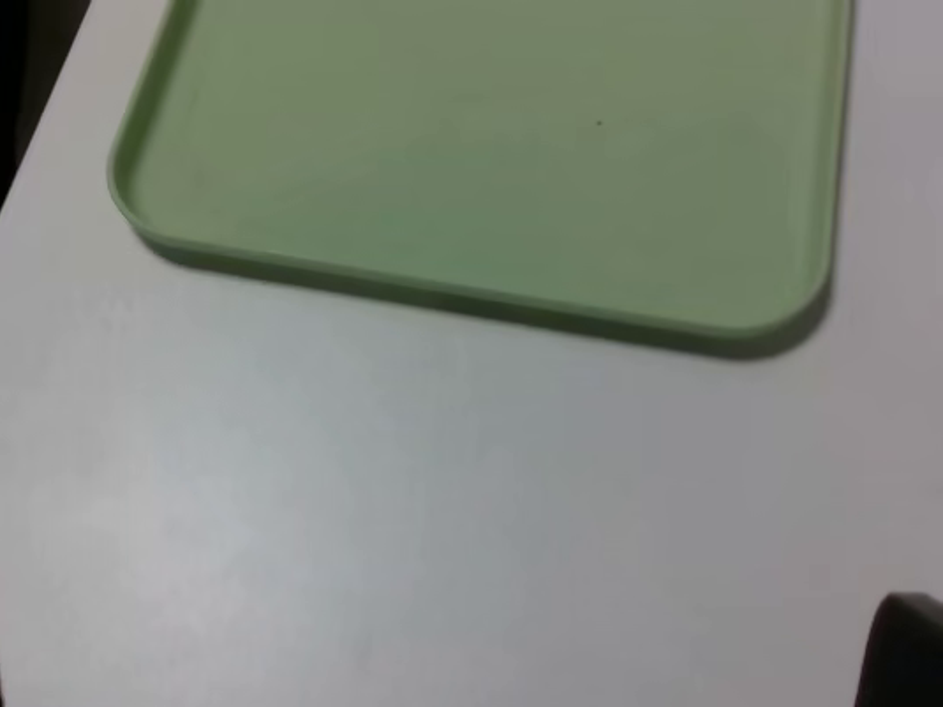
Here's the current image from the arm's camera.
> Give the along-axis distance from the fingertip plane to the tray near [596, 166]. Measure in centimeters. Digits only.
30.2
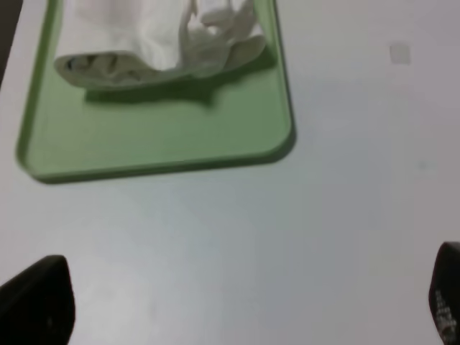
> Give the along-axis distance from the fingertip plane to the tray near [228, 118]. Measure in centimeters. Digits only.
31.2
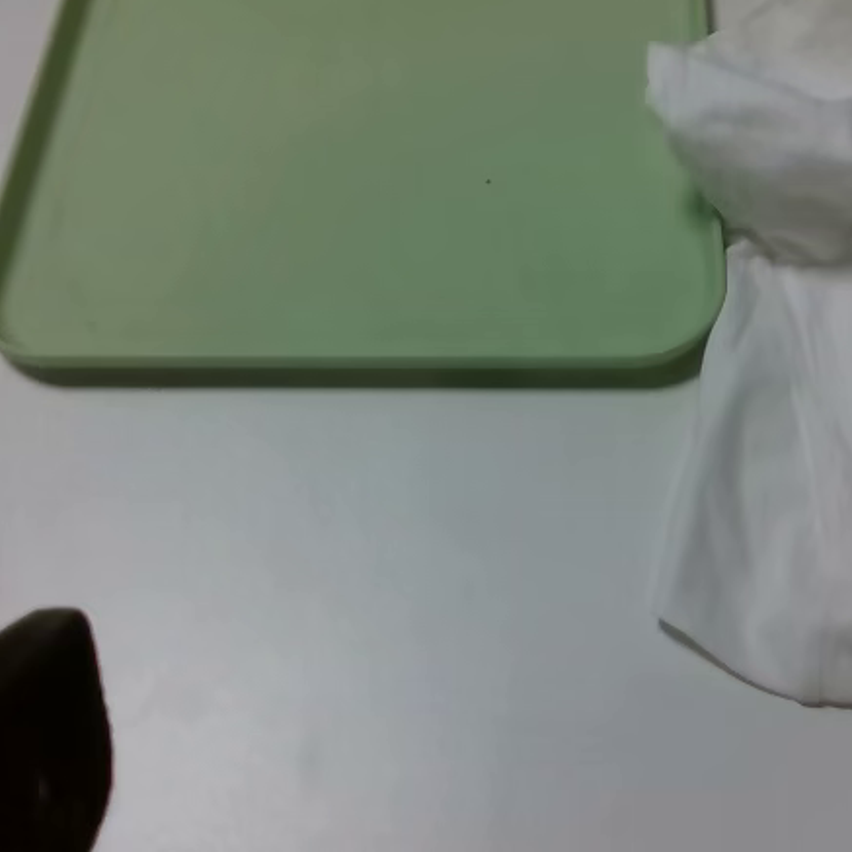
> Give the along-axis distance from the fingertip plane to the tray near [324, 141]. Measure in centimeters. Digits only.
35.3
